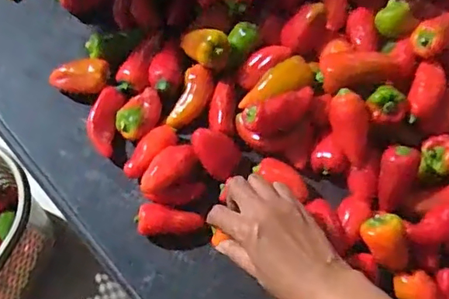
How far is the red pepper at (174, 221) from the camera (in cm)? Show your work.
Edges: (136, 219), (203, 219)
Actual size ≈ 7.2 cm
Size in the image = 203 − 136 = 67 px
Focal length ≈ 510 px
Distance from the camera = focal length × actual size / size in the image = 510 × 7.2 / 67 = 54.8 cm
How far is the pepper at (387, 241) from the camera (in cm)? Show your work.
Edges: (387, 212), (388, 268)
Actual size ≈ 5.5 cm
Size in the image = √((388 − 387)² + (268 − 212)²) = 56 px
Distance from the camera = focal length × actual size / size in the image = 510 × 5.5 / 56 = 50.1 cm
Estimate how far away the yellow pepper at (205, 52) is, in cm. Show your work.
Edges: (180, 46), (230, 46)
Actual size ≈ 5.5 cm
Size in the image = 230 − 180 = 50 px
Distance from the camera = focal length × actual size / size in the image = 510 × 5.5 / 50 = 56.1 cm
